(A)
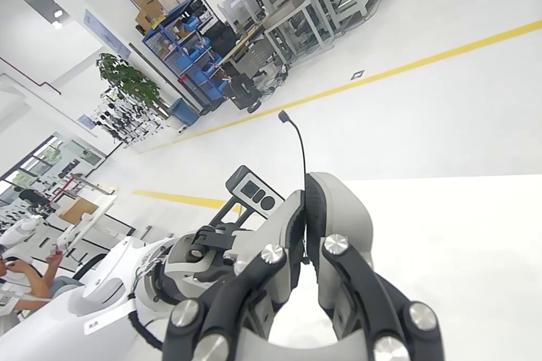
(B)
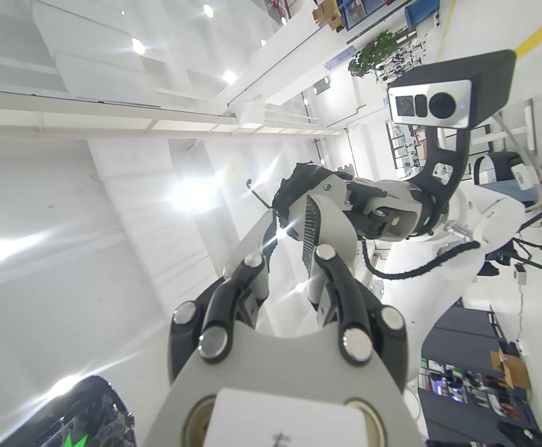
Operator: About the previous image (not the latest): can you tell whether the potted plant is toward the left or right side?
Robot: left
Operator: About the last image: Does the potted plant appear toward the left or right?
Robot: right
